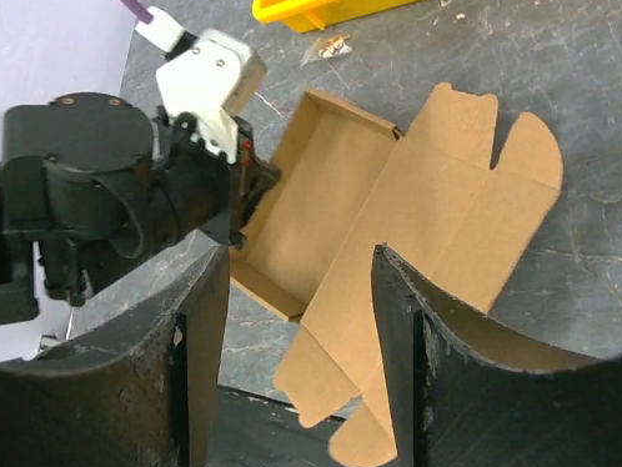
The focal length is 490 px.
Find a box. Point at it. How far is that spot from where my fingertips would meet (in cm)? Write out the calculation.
Where the fingertips would meet: at (298, 261), depth: about 14.9 cm
Box: at (362, 185), depth: about 44.1 cm
Forward = object depth - fingertip depth = 44.1 - 14.9 = 29.2 cm
Right of the fingertips: about 5.3 cm
Down from the fingertips: about -3.3 cm
Total distance = sqrt(forward^2 + right^2 + down^2) = sqrt(29.2^2 + 5.3^2 + (-3.3)^2) = 29.9 cm
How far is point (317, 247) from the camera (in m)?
0.460
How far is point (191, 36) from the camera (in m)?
0.299
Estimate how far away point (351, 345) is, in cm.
40.1
